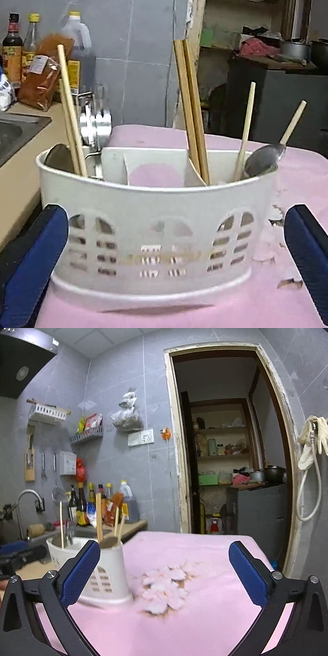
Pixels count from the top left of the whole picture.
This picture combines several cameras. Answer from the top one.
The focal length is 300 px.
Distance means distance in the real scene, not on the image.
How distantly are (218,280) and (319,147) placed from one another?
1340 millimetres

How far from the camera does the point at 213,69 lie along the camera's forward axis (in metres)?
2.083

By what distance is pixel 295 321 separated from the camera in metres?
0.229

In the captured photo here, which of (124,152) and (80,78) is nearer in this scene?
(124,152)

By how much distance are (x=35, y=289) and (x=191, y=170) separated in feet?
0.618

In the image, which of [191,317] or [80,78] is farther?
[80,78]

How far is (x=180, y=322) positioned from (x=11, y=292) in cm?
19.8

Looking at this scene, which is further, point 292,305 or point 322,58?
point 322,58

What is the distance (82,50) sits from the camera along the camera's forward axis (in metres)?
0.728

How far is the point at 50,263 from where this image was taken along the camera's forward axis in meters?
0.098

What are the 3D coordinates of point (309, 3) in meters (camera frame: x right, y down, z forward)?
(0.995, -1.070, 1.645)

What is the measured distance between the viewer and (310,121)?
129.5cm

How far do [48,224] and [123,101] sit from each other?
809 mm

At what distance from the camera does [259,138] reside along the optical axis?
1313mm

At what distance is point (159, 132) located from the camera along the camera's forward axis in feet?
2.063

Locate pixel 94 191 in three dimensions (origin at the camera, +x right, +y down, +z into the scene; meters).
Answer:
(-0.045, 0.019, 0.190)

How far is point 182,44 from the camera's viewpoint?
255mm

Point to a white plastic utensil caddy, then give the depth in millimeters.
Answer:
(157, 237), 207 millimeters
